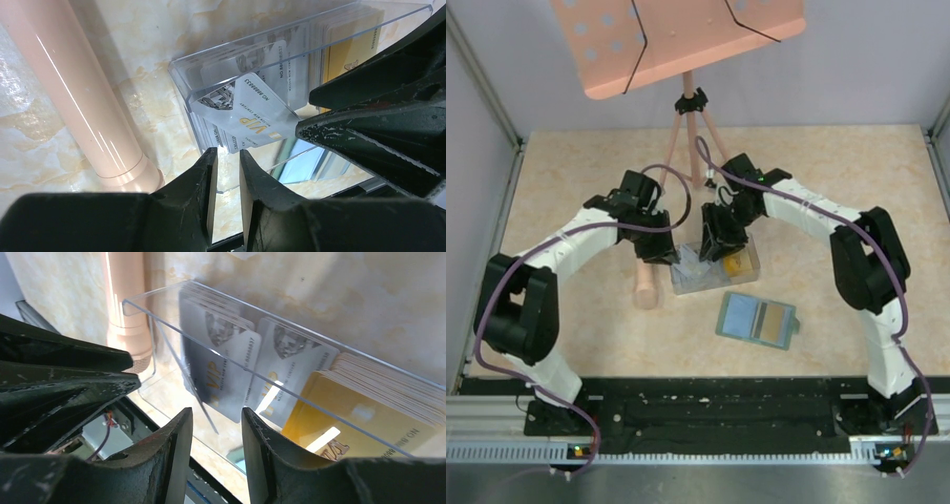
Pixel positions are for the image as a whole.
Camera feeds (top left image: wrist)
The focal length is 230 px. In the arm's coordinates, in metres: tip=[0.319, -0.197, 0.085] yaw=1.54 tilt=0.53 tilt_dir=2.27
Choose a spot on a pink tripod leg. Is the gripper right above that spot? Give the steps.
Pink tripod leg: pixel (79, 88)
Going straight down, the gripper lands at: (194, 111)
Gap right in the image ≈ -0.076 m
Gap up in the image ≈ 0.045 m
Image right, in the arm's axes = (cos(yaw), sin(yaw)) = (cos(1.54), sin(1.54)) = (0.031, 1.000)
Image up, in the arm's axes = (-sin(yaw), cos(yaw)) = (-1.000, 0.031)
Move = gap right × image right + gap up × image up = -0.076 × (0.031, 1.000) + 0.045 × (-1.000, 0.031) = (-0.047, -0.075) m
New position = tip + move = (0.319, -0.197) + (-0.047, -0.075) = (0.272, -0.272) m
Length of the move = √((-0.047)² + (-0.075)²) = 0.089 m
Lined up (within 0.02 m)? 0.089 ≥ 0.02, so no
